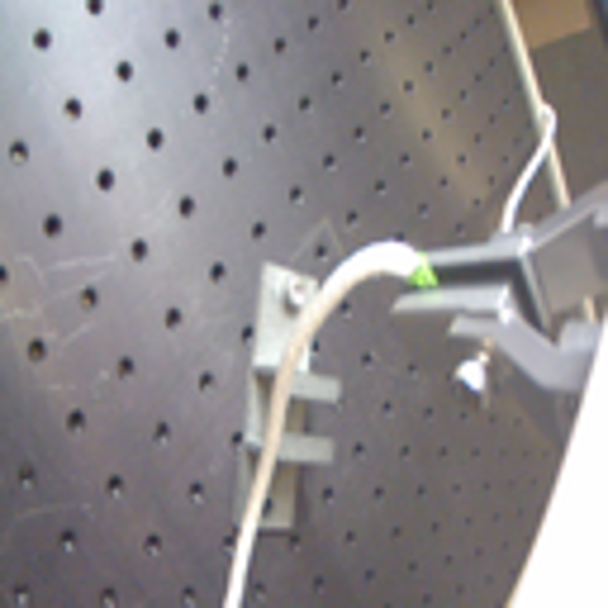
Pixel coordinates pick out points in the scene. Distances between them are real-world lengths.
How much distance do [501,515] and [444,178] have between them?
19.1 cm

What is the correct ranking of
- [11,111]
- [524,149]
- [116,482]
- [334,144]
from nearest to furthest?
[11,111] < [116,482] < [334,144] < [524,149]

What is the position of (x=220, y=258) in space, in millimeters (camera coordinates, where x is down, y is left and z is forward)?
(-16, 38, 213)

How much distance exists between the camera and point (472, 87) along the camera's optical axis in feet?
1.069

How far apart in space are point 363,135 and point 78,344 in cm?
16.7

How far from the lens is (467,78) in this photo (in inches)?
12.70

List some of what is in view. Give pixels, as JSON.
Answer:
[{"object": "fixture", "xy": [287, 391]}, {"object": "cable", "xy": [311, 311]}]

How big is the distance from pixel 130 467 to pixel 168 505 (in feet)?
0.069

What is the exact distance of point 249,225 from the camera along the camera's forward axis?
8.71 inches

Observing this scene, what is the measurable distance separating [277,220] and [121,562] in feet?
0.437

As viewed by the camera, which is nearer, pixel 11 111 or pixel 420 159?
pixel 11 111

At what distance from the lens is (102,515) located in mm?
179

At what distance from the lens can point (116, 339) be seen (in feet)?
0.607

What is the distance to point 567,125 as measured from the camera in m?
0.752

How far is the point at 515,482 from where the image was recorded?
35.4 cm

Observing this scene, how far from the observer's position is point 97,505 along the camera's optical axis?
0.586ft

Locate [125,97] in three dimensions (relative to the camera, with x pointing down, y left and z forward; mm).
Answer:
(-64, 74, 187)
